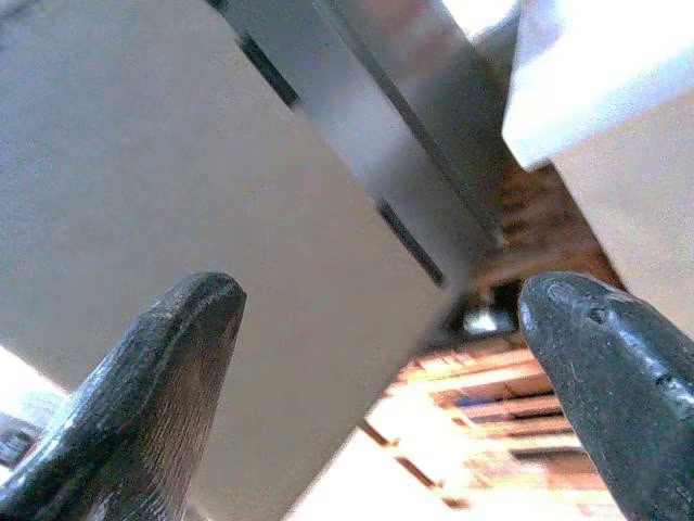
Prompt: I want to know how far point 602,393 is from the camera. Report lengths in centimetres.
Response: Estimated at 7.4 centimetres.

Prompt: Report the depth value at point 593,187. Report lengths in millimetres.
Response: Estimated at 362 millimetres.

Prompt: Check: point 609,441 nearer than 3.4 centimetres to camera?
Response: no

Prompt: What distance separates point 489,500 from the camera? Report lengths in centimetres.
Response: That's 90.3 centimetres.

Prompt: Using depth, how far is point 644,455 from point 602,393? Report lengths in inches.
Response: Approximately 0.4 inches.

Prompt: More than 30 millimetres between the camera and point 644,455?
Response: yes

